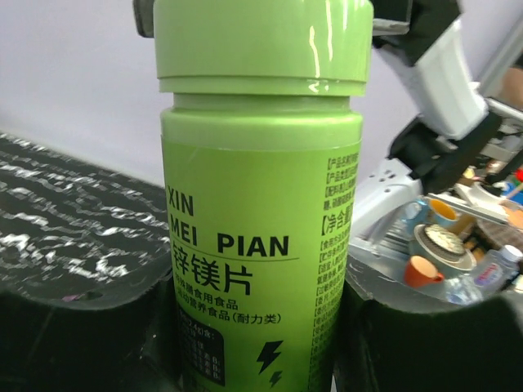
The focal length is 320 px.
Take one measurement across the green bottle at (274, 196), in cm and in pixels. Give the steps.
Physical span ≈ 4.5 cm
Edge pixels: (167, 196), (352, 196)
Span in pixels = 352 - 167 = 185 px
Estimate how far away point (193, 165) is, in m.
0.066
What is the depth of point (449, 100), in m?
0.358
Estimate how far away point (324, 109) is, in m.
0.066
